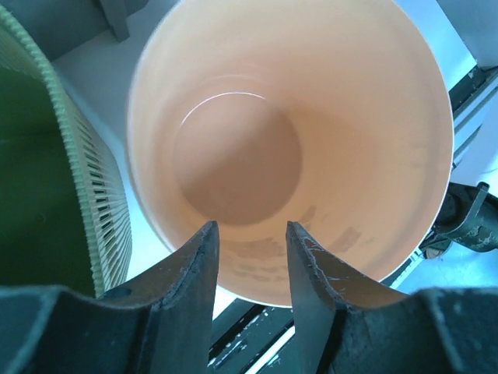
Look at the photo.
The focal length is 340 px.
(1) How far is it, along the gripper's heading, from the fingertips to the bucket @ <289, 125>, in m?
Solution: Projected onto the approach axis, the distance from the fingertips to the bucket @ <289, 125> comes to 0.263 m.
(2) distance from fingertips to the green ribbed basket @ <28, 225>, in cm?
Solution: Right now, the green ribbed basket @ <28, 225> is 37.0 cm from the gripper tips.
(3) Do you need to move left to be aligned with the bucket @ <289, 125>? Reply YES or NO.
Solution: NO
